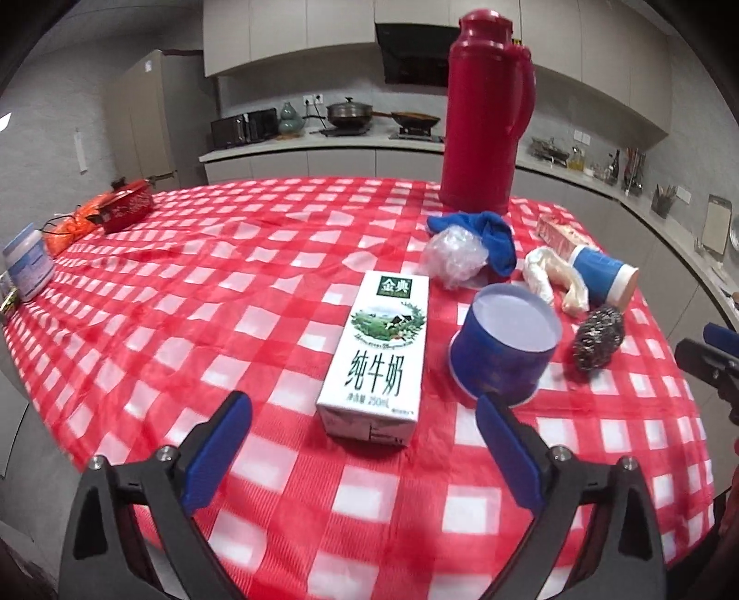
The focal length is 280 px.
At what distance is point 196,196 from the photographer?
580 millimetres

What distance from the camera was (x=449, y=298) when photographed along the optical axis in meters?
0.258

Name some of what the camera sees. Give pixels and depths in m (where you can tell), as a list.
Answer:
- red-checked tablecloth [184, 323]: 0.237 m
- white milk carton [376, 351]: 0.166 m
- white jar [27, 268]
- upturned blue paper cup [501, 346]: 0.152 m
- red pot [127, 210]

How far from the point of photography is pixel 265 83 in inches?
63.82

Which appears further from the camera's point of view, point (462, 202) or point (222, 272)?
point (462, 202)

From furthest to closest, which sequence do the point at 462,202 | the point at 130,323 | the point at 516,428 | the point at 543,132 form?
the point at 543,132 → the point at 462,202 → the point at 130,323 → the point at 516,428

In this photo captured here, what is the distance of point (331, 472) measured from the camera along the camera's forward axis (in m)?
0.145

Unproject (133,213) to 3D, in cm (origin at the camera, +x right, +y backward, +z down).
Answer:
(-55.0, -48.5, -24.6)

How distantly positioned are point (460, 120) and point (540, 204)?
28.6cm

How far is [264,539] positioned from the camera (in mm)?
111

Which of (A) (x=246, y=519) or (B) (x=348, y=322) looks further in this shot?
(B) (x=348, y=322)

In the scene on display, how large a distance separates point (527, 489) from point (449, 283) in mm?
210

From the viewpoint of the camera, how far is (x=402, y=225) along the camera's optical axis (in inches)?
14.64

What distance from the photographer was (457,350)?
19.3 cm

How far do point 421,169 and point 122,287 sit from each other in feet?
5.195

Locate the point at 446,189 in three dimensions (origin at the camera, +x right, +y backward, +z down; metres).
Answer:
(0.147, -0.434, -0.215)

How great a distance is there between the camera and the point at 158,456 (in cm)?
6.2

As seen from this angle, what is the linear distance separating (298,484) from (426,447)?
7.9 cm
